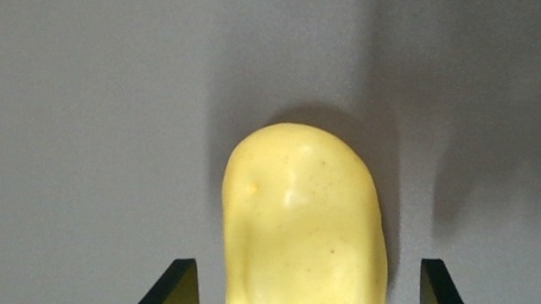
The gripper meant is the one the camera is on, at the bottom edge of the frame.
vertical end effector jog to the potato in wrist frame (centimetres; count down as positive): -2.2
